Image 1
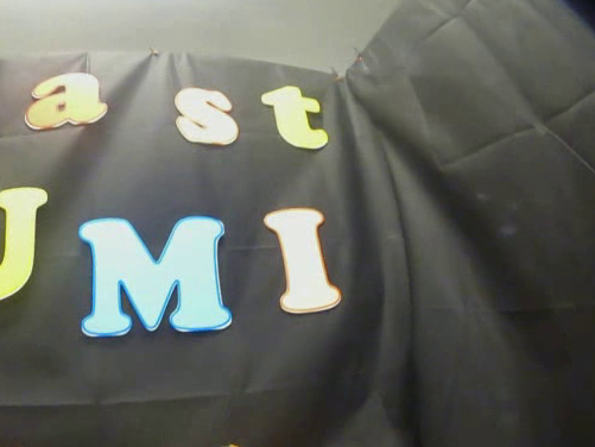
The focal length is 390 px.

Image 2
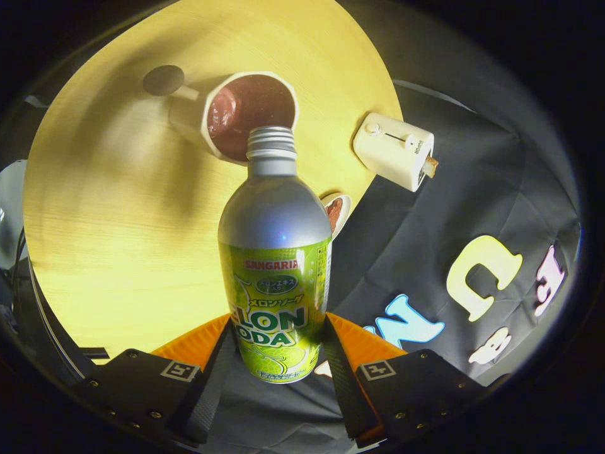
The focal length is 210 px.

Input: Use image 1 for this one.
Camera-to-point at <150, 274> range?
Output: Around 81.2 centimeters.
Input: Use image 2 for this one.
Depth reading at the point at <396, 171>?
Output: 43.6 centimeters from the camera.
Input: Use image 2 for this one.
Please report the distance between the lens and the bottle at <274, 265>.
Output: It's about 9.1 centimeters away.
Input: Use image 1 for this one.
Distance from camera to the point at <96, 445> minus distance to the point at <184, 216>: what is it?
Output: Approximately -29.8 centimeters.
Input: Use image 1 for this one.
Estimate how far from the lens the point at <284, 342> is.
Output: 87.1 centimeters from the camera.
